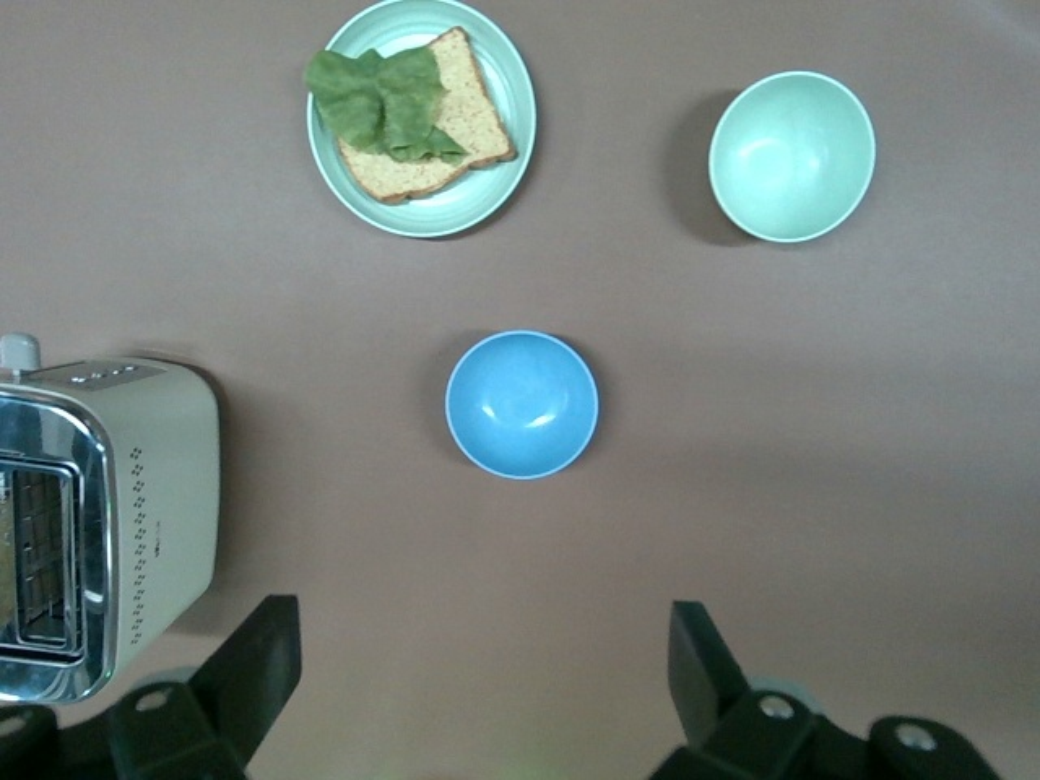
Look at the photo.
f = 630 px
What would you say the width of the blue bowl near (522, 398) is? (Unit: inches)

5.4

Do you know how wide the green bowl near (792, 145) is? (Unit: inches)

5.3

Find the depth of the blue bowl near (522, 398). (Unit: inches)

23.9

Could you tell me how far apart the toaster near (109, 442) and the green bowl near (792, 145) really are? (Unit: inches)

23.8

